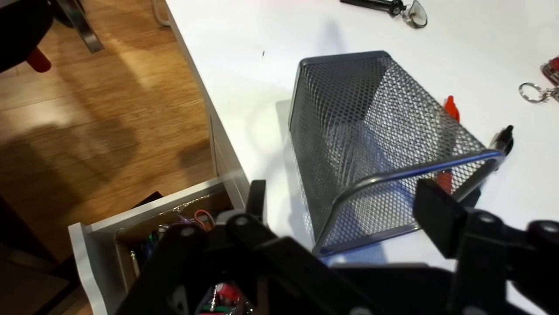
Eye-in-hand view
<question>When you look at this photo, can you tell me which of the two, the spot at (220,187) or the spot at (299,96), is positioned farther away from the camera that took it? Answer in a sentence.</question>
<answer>Between the spot at (220,187) and the spot at (299,96), the more distant from the lens is the spot at (220,187).</answer>
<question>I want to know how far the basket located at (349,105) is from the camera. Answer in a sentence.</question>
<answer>Looking through the camera, the basket located at (349,105) is about 8.7 inches away.</answer>
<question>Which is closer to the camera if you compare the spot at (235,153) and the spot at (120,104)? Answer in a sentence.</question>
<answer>Comparing the spot at (235,153) with the spot at (120,104), the nearer to the camera is the spot at (235,153).</answer>
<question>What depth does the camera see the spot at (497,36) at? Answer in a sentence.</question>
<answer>The camera depth at the spot at (497,36) is 14.3 inches.</answer>
